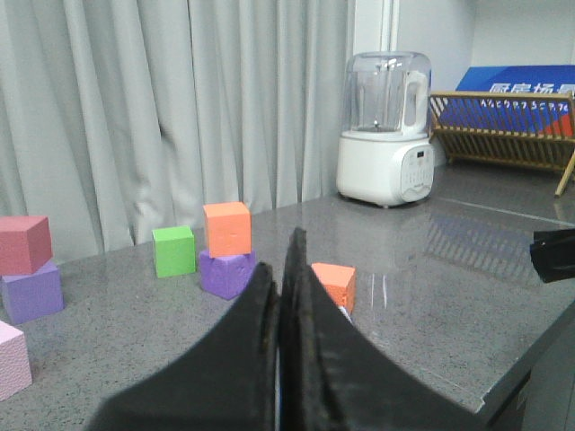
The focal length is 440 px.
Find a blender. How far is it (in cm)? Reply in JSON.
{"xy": [386, 150], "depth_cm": 103.5}
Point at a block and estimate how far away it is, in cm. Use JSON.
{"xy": [24, 233], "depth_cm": 55.6}
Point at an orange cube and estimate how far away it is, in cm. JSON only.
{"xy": [336, 277], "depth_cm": 56.8}
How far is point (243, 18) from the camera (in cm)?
88.8
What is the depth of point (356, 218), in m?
1.007
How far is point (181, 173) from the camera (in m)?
0.883
